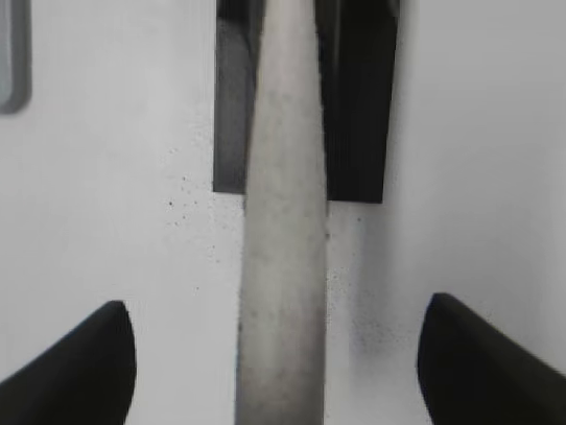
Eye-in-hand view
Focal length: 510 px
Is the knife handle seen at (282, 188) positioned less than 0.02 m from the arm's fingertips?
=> No.
